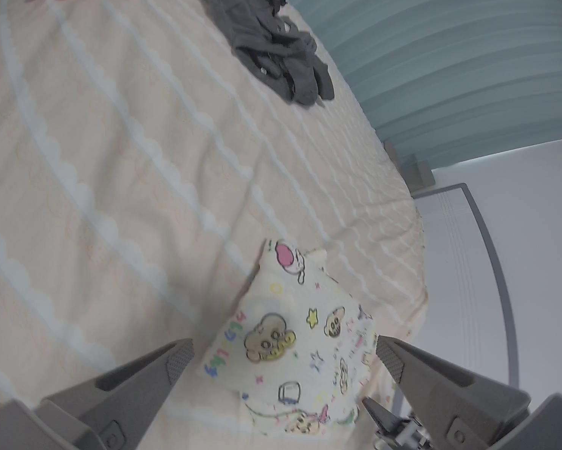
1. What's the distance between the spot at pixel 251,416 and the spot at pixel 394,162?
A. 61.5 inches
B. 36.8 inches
A
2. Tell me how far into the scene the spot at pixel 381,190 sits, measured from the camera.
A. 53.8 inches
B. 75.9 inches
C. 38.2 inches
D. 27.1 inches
D
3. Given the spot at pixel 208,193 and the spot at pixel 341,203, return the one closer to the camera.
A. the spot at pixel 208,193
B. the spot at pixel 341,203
A
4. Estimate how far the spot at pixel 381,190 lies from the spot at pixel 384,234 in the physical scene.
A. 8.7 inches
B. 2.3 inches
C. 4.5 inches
A
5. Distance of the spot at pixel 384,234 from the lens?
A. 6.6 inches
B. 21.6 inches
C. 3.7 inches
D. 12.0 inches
B
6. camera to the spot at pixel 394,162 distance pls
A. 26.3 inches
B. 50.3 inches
B
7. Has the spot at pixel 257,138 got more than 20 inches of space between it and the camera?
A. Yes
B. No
B
